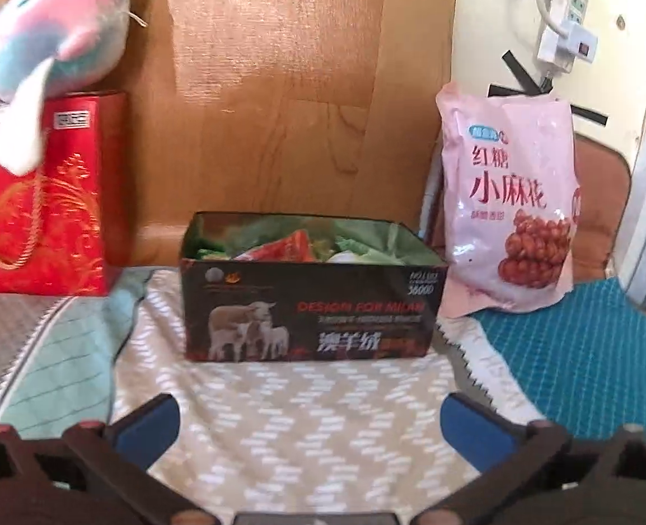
distance from camera to point (371, 47):
41.1 cm.
closer to camera (point (131, 193) vs point (61, 133)):
Point (61, 133).
point (450, 336) depth value:
37.4 cm.
camera range to point (446, 388):
30.2 cm.
range to point (494, 229):
39.1 cm.
